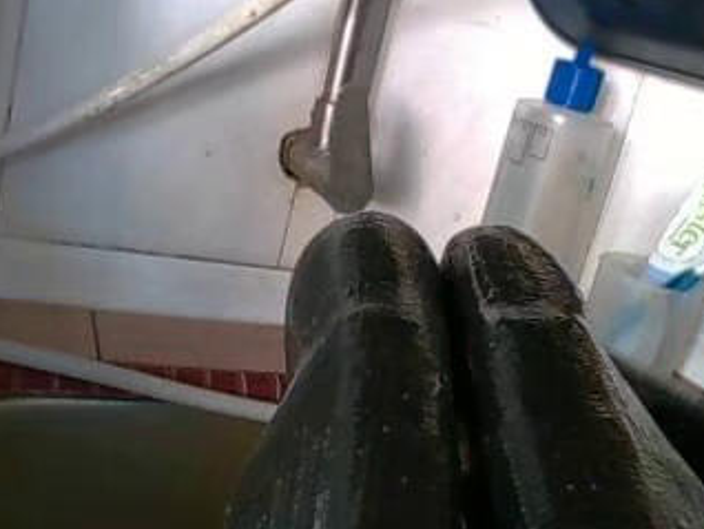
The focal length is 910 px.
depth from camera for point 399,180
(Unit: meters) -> about 0.558 m
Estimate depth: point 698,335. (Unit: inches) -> about 24.7 in
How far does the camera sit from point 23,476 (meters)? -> about 0.428 m
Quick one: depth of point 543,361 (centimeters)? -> about 7.0 cm
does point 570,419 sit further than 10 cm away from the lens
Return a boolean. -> false
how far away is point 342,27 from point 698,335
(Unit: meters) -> about 0.342 m
